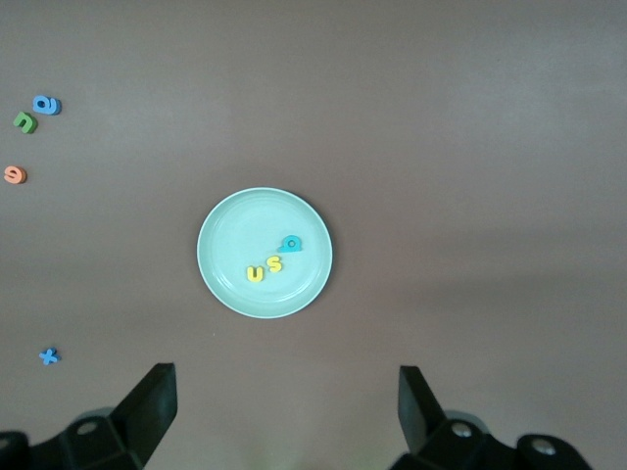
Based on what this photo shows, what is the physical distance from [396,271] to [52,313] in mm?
558

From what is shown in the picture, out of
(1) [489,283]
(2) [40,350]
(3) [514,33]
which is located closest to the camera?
(3) [514,33]

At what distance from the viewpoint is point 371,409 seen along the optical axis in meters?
0.63

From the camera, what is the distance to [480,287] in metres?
0.58

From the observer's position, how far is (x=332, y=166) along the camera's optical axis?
553mm

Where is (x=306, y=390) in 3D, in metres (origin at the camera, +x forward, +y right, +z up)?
(0.627, -0.016, -0.255)

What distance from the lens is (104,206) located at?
1.882 feet

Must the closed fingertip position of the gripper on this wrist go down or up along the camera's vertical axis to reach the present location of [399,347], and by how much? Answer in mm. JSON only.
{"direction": "down", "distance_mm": 118}

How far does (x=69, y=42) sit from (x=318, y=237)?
0.45 metres

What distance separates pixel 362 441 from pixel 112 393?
1.428 ft

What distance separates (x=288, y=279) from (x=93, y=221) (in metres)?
0.31

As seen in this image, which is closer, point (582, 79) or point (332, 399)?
point (582, 79)

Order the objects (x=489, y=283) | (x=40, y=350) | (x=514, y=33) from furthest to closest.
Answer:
(x=40, y=350) → (x=489, y=283) → (x=514, y=33)

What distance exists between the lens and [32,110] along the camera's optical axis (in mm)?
547

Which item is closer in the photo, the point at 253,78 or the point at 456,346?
the point at 253,78

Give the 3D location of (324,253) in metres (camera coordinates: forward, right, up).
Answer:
(0.562, 0.013, -0.025)

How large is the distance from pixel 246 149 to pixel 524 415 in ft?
2.04

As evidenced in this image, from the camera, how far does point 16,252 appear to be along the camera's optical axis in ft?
1.94

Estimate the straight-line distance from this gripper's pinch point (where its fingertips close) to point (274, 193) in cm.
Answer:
40.5

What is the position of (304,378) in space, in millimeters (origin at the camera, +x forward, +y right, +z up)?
(623, -19, -234)

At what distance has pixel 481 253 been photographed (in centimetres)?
57.3

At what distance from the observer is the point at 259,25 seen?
1.695 ft

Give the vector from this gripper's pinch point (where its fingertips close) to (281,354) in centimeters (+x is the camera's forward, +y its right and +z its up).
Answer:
(45.2, -4.5, -13.3)

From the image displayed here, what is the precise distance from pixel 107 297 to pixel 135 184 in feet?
0.62

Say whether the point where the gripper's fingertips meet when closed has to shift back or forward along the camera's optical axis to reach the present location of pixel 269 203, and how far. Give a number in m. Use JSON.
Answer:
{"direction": "forward", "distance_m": 0.395}

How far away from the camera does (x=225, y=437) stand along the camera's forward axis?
0.65 m

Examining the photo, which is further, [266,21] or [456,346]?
[456,346]
